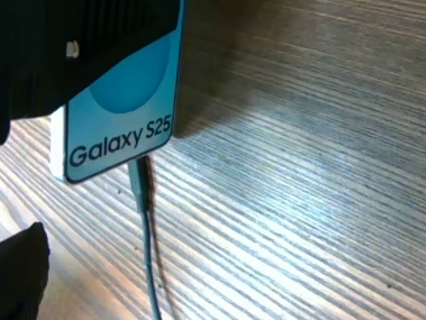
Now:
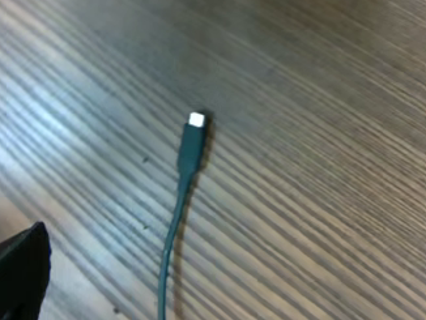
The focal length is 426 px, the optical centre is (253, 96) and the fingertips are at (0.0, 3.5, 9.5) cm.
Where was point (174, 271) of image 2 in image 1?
[162, 281]
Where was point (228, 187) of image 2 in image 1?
[172, 200]
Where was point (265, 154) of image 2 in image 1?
[185, 163]
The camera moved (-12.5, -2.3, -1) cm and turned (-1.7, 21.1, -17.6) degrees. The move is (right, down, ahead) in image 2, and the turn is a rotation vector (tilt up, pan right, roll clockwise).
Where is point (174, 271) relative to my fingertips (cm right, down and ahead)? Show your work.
Same point in image 1: (162, 281)
Lens distortion: small
Without the rotation = (162, 281) rotated by (1.7, -21.1, 17.6) degrees = (-85, 231)
Disparity in x = -85 - 174 = -259 px
Pixels from centre = -85 - 253 = -338 px
Depth = (focal length * move right - pixels from centre * move ahead) / disparity = (426 * (-12.5) - (-338) * (-1)) / (-259) = (-5325 - 338) / (-259) = -5663 / (-259) = 21.9 cm
Right of the camera = (x - centre x) * depth / focal length = (174 - 253) * 21.9 / 426 = -4.1 cm
Down from the camera = (y - centre y) * depth / focal length = (271 - 96) * 21.9 / 426 = 9.0 cm
From the fingertips = (right, down, depth) - fingertips = (-4.1, 9.0, 21.9) - (0.0, 3.5, 9.5) = (-4.1, 5.5, 12.4) cm
Between the fingers? no
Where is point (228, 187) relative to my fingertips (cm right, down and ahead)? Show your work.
Same point in image 1: (172, 200)
Lens distortion: small
Without the rotation = (172, 200) rotated by (1.7, -21.1, 17.6) degrees = (-41, 142)
Disparity in x = -41 - 228 = -269 px
Pixels from centre = -41 - 253 = -294 px
Depth = (focal length * move right - pixels from centre * move ahead) / disparity = (426 * (-12.5) - (-294) * (-1)) / (-269) = (-5325 - 294) / (-269) = -5619 / (-269) = 20.9 cm
Right of the camera = (x - centre x) * depth / focal length = (228 - 253) * 20.9 / 426 = -1.2 cm
Down from the camera = (y - centre y) * depth / focal length = (187 - 96) * 20.9 / 426 = 4.5 cm
From the fingertips = (right, down, depth) - fingertips = (-1.2, 4.5, 20.9) - (0.0, 3.5, 9.5) = (-1.2, 1.0, 11.4) cm
Between the fingers? no
